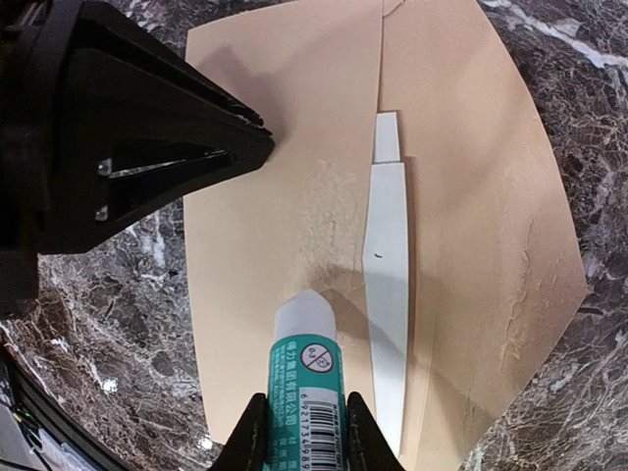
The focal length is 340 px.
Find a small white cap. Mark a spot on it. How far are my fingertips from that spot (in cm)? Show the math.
Where the fingertips would meet: at (306, 406), depth ≈ 9.4 cm
Small white cap: at (304, 314), depth ≈ 10.3 cm
Forward = object depth - fingertip depth = 10.3 - 9.4 = 0.9 cm
Right of the fingertips ≈ 0.0 cm
Down from the fingertips ≈ -2.8 cm
Total distance = sqrt(forward^2 + right^2 + down^2) = sqrt(0.9^2 + 0.0^2 + (-2.8)^2) = 2.9 cm
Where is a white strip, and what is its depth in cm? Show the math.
Pixel: (385, 257)
Edges: (365, 285), (408, 284)
Apparent size = sqrt((408 - 365)^2 + (285 - 284)^2) = 43 px
Real size ≈ 1.6 cm
Depth = focal length * real size / apparent size = 340 * 1.6 / 43 = 12.7 cm
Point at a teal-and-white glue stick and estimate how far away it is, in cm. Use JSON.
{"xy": [306, 388], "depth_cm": 8.1}
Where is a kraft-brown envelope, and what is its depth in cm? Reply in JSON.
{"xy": [497, 279], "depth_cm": 11.1}
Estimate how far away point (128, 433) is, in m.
0.194
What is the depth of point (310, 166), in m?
0.125
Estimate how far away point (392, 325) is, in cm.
12.1
